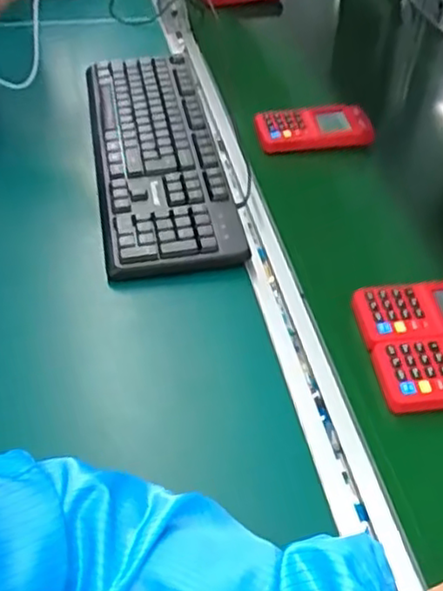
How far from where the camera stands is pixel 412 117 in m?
1.551

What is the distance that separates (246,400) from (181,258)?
162 millimetres

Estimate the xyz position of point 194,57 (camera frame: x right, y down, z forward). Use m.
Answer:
(-0.038, -0.348, 1.058)

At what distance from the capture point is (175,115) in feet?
2.753

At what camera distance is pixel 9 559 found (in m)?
0.274

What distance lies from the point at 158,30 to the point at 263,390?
2.419 feet

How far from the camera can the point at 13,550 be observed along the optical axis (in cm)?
27.8

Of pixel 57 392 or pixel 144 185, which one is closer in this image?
pixel 57 392

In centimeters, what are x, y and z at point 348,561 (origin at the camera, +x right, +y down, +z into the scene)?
(6.7, 13.9, 31.2)

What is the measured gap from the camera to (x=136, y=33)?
44.02 inches

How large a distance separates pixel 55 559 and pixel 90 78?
76.2 centimetres

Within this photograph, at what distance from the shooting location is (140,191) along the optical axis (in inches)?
28.19

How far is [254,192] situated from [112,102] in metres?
0.265

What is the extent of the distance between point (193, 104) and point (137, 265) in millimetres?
308

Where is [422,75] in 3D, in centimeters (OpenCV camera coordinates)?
(41.5, -43.3, 140.0)

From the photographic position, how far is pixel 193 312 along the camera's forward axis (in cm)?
61.5

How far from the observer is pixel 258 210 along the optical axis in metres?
0.725

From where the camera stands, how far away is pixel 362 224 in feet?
5.896

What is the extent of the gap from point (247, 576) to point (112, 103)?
69.1 centimetres
